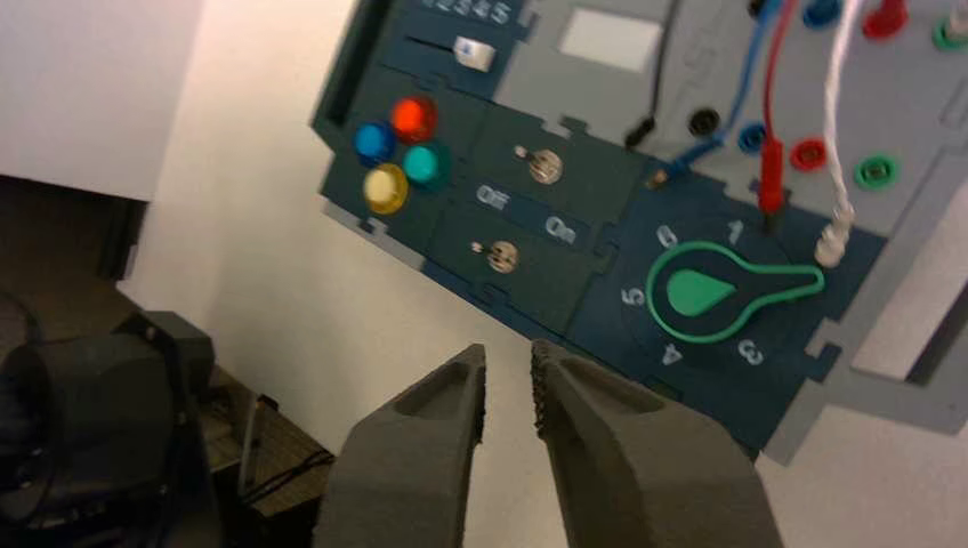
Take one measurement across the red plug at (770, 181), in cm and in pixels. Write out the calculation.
Actual span ≈ 3.1 cm
Opposite edges: (770, 216), (772, 138)
Span in the image = √((772 − 770)² + (216 − 138)²) = 78 px
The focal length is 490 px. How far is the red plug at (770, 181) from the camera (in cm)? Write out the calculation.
Distance from the camera = focal length × actual span ÷ span in the image = 490 × 3.1 ÷ 78 = 19.5 cm
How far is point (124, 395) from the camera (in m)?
0.340
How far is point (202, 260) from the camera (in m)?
0.570
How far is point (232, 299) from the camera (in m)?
0.535
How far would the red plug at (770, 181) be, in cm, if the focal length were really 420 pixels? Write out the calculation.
Distance from the camera = focal length × actual span ÷ span in the image = 420 × 3.1 ÷ 78 = 16.7 cm
